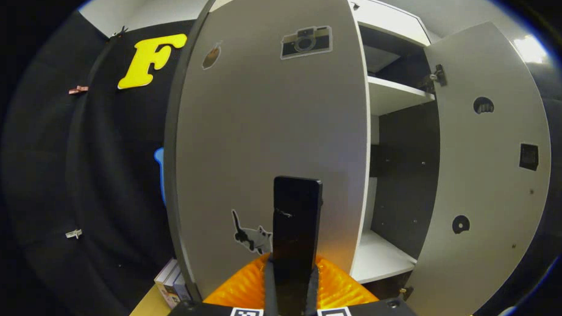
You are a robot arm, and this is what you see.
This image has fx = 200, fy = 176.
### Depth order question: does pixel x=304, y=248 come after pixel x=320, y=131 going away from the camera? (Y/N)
N

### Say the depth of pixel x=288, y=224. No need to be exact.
~11 cm

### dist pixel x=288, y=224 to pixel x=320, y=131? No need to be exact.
~8 cm

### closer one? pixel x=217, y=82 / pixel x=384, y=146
Pixel x=217, y=82

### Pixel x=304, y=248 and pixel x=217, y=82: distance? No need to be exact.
~19 cm

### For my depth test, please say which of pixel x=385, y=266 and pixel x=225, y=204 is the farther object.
Pixel x=385, y=266

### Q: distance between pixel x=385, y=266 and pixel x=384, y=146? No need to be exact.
~37 cm

